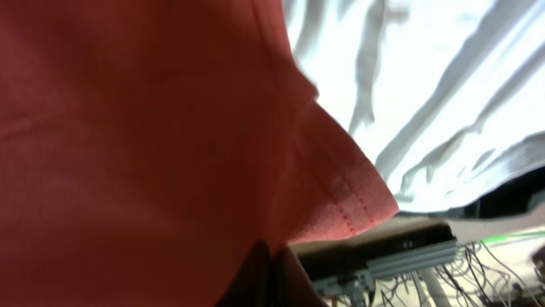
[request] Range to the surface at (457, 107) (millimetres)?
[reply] Somewhere near 190 mm.
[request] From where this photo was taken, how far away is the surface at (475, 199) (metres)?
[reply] Roughly 0.262 m.
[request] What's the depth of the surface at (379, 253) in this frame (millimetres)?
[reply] Somewhere near 331 mm.
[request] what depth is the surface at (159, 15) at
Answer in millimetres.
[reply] The surface at (159, 15) sits about 141 mm away.
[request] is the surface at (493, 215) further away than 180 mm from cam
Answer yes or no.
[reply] yes
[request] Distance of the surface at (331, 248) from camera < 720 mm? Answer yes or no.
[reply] yes
